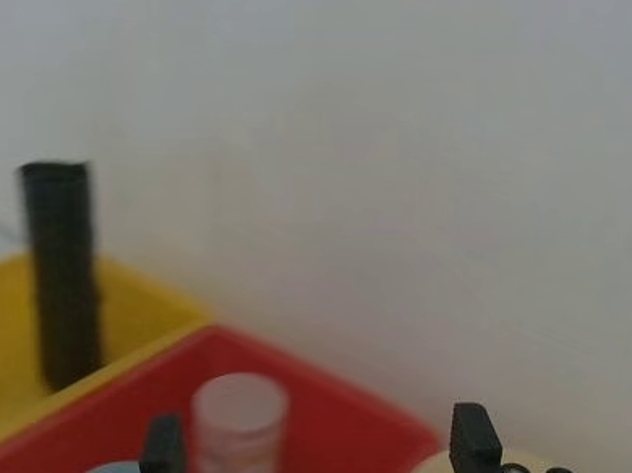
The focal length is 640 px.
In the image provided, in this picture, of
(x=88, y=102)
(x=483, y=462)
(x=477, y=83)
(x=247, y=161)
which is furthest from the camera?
(x=88, y=102)

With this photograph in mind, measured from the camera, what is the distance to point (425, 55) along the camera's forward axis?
13.99 inches

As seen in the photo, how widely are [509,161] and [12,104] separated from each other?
0.459 meters

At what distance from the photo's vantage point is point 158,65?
0.469m

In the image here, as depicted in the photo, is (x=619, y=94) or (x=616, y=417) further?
(x=616, y=417)

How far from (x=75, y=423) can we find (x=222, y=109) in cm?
23.0

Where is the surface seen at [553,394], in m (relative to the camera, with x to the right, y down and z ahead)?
(0.139, 0.093, 0.370)

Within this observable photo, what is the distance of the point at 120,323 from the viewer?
476 millimetres

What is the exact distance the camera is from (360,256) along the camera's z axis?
16.43 inches

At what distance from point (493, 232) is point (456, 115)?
0.068m

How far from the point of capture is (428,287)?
39.6 cm

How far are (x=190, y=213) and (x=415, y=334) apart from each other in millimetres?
200

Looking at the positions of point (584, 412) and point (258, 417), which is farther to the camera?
point (584, 412)

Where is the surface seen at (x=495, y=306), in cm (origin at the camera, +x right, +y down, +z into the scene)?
(10.5, 4.2, 37.6)

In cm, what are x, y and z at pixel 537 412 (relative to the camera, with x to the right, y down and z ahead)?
(13.3, 10.6, 37.9)

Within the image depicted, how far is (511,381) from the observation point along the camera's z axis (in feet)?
1.257

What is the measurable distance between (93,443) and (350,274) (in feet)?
0.629

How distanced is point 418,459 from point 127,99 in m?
0.345

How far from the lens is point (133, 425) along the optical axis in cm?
37.4

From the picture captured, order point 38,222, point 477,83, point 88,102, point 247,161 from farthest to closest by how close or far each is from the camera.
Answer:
point 88,102 → point 247,161 → point 38,222 → point 477,83

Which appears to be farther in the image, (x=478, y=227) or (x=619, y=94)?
(x=478, y=227)

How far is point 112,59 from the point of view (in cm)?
49.4

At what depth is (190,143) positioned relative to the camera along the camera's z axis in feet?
1.555
